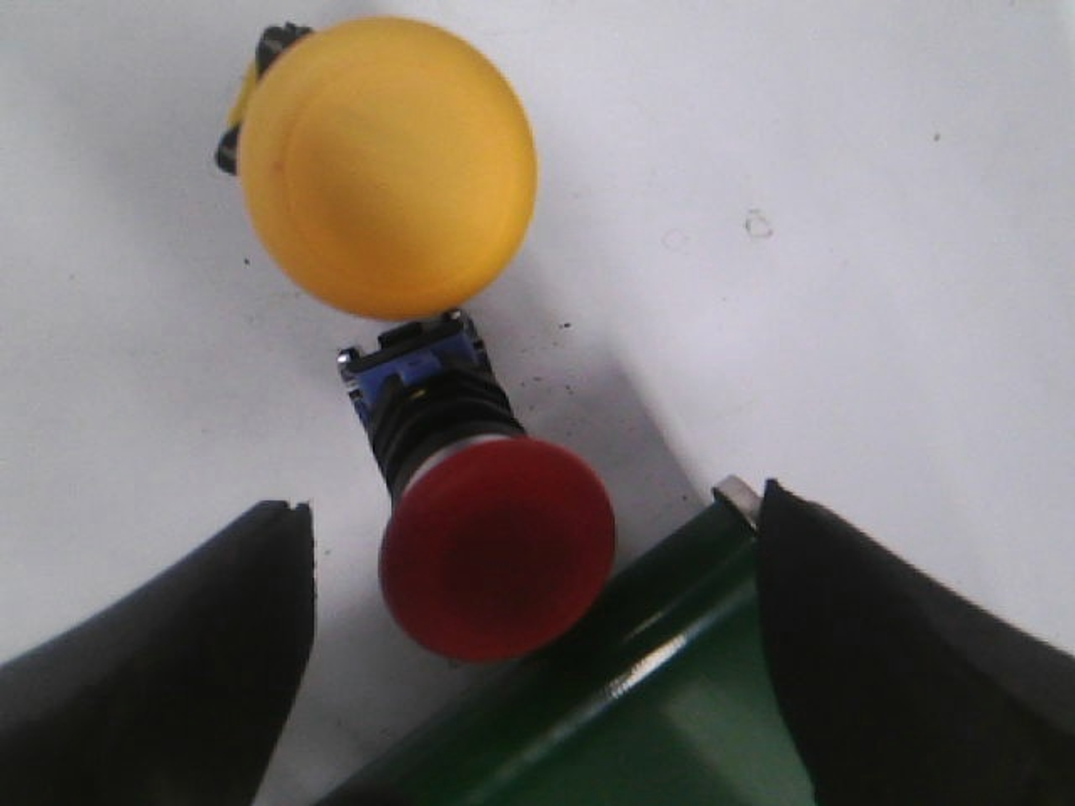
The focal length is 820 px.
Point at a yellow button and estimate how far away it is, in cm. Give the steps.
Pixel: (390, 163)
Edge pixels: (250, 215), (526, 123)
Size in the image = √((526 - 250)² + (215 - 123)²) = 291 px
Actual size ≈ 3.8 cm
Distance from the camera = focal length · actual size / size in the image = 820 · 3.8 / 291 = 10.7 cm
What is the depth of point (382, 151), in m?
0.104
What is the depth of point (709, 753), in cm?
16.4
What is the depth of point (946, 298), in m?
0.238
